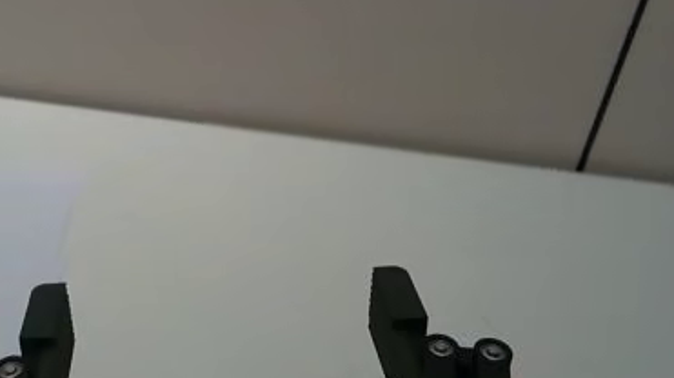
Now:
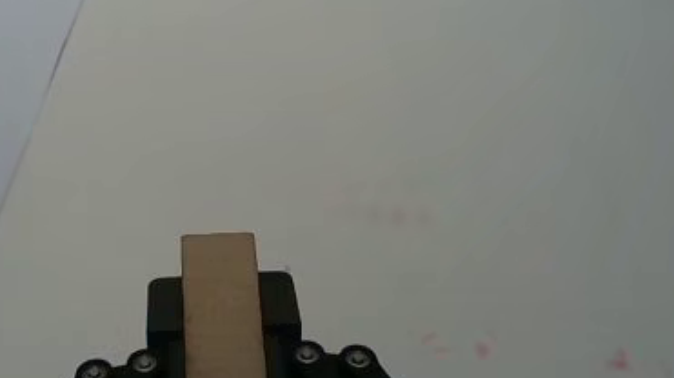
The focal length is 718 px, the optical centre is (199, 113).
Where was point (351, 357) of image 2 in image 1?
on the gripper
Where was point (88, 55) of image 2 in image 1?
[74, 274]
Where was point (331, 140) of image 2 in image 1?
[281, 325]
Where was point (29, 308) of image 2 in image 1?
out of view
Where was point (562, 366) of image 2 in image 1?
out of view
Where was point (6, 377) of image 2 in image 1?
out of view
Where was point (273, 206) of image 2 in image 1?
out of view
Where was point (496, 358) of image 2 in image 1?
out of view
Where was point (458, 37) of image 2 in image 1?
[374, 227]
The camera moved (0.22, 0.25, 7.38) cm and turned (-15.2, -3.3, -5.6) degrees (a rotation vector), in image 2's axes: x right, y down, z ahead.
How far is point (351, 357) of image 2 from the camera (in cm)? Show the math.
Match in image 1: it moves with the camera, so can't triangulate
Estimated depth ≈ 14.4 cm
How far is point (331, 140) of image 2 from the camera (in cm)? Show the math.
Match in image 1: (281, 325)
Lens distortion: small
Without the rotation = (281, 325) rotated by (15.2, 3.3, 5.6) degrees = (308, 138)
Shift in x = 308 - 331 = -23 px
Pixels from centre = 308 - 199 = 109 px
Depth = (focal length × move right - pixels from centre × move ahead) / shift = (718 × 0.22 - 109 × 7.38) / (-23) = (157.96 - 804.42) / (-23) = -646.46 / (-23) = 28.1 cm
